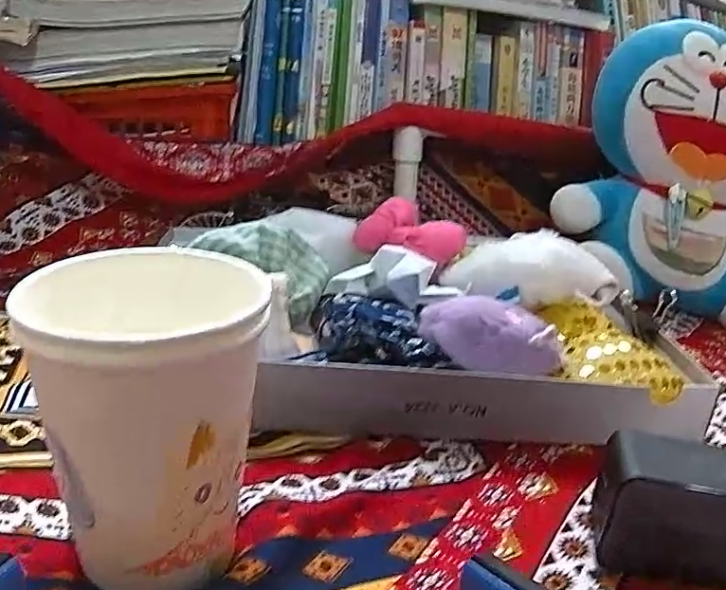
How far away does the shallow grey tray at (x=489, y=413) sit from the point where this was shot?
roughly 0.31 m
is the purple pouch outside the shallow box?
No, it's in the box.
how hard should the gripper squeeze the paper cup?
Lightly, so it doesn't crush.
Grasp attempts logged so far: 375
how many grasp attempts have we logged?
375 grasp attempts
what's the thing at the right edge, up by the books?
It's a blue and white Doraemon plush toy.
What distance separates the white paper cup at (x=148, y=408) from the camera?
roughly 0.17 m
